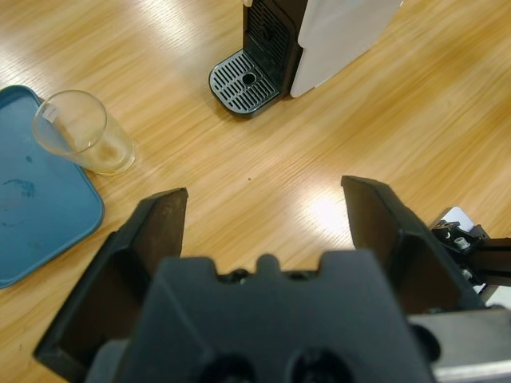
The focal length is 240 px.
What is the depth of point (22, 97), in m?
0.32
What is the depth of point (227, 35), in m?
0.36
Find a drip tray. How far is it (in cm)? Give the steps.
Location: (238, 83)
Edges: (220, 63), (262, 109)
Size in the image = sqrt((262 - 220)^2 + (109 - 63)^2) = 62 px
True size: about 8.6 cm
Distance from the camera = focal length * true size / size in the image = 240 * 8.6 / 62 = 33.3 cm
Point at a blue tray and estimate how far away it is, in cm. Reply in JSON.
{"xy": [52, 207], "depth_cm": 29.9}
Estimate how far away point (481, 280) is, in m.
0.29
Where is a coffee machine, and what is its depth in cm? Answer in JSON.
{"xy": [299, 41], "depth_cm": 24.4}
